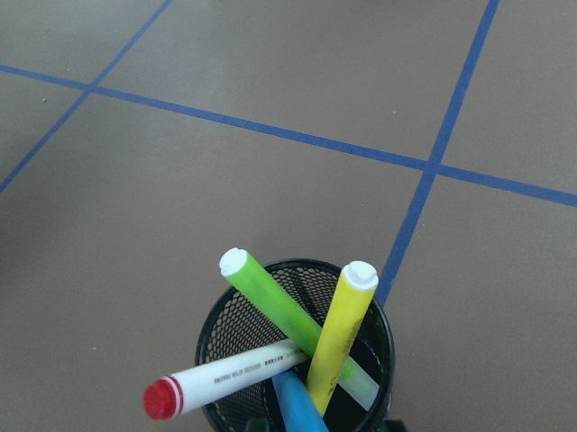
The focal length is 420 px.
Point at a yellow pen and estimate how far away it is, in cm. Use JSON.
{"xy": [338, 337], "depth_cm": 17.2}
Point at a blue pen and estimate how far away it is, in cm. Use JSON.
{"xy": [298, 407], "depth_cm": 17.0}
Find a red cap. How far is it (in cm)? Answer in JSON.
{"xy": [161, 399], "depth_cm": 14.5}
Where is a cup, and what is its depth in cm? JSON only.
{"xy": [225, 334], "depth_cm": 22.5}
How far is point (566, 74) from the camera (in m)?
0.345
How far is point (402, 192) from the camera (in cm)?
32.4
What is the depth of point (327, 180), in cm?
34.6
